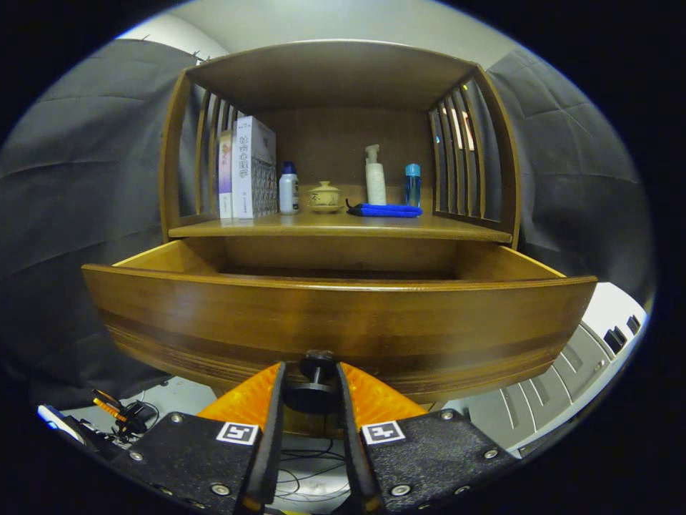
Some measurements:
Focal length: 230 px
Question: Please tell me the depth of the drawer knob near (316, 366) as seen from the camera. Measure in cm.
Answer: 13.3

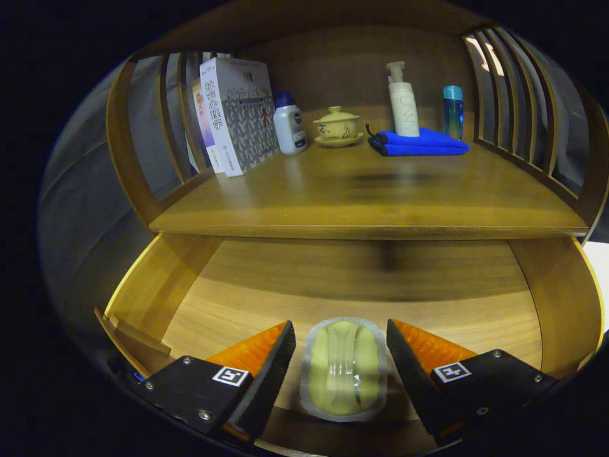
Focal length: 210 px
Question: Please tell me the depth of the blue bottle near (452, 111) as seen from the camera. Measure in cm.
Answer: 22.6

